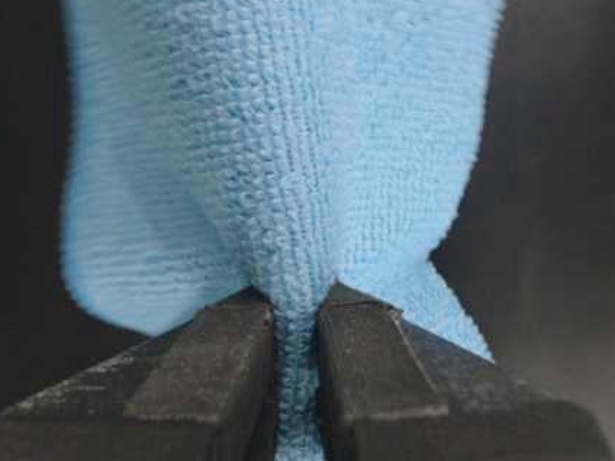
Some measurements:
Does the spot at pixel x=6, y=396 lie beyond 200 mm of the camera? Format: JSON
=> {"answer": true}
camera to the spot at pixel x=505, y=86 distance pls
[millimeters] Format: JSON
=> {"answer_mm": 268}
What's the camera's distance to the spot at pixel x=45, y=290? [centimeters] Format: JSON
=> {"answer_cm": 28.0}
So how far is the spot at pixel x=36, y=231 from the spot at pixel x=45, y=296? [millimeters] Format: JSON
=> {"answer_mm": 20}
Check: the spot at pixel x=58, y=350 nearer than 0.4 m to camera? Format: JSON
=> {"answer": true}
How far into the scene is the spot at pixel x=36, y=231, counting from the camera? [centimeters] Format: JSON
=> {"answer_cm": 27.8}
